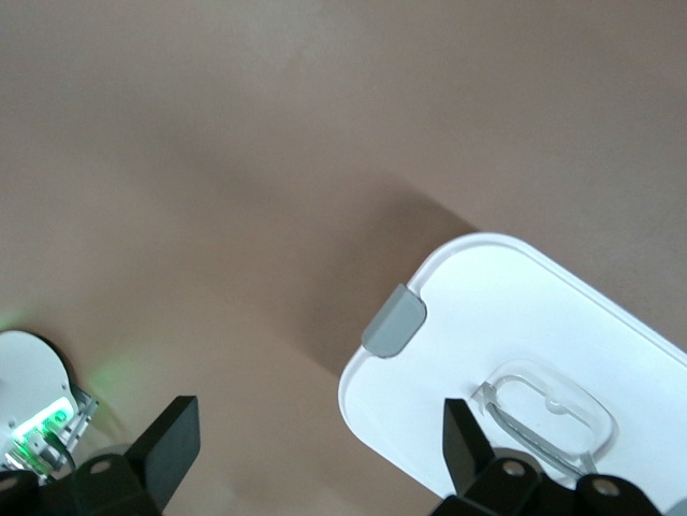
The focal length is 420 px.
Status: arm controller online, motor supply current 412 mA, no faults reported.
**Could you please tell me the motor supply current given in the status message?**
412 mA

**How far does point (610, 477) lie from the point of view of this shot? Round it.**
10cm.

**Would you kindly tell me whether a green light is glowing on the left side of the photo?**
Yes, a green light is glowing there.

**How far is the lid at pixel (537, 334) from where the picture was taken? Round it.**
35cm.

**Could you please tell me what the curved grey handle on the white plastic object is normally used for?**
Lifting or carrying it

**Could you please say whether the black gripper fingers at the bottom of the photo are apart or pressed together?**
The black gripper fingers are apart.

